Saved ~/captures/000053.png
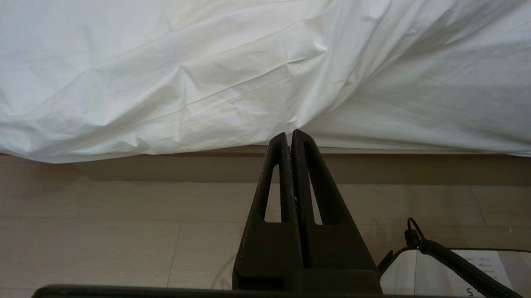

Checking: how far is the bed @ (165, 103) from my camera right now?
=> 36.0 centimeters
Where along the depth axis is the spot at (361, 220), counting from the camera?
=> 81.7 centimeters
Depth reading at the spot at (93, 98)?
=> 33.5 centimeters
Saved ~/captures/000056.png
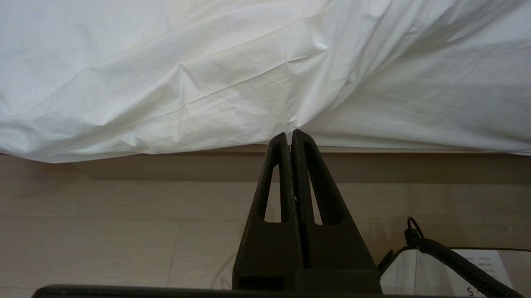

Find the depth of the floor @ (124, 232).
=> 81.6 centimeters
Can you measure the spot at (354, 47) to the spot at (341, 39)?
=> 1.7 centimeters
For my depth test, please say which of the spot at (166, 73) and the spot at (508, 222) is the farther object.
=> The spot at (508, 222)
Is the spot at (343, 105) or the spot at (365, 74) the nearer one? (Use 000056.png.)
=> The spot at (365, 74)
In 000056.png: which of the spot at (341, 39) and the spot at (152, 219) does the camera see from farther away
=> The spot at (152, 219)
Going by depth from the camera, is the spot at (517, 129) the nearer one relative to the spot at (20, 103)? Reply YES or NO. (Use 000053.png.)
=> NO
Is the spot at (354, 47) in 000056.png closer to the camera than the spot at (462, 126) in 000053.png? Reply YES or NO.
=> YES
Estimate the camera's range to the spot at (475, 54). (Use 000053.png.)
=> 37.2 centimeters
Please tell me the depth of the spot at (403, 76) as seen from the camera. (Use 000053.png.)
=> 39.7 centimeters
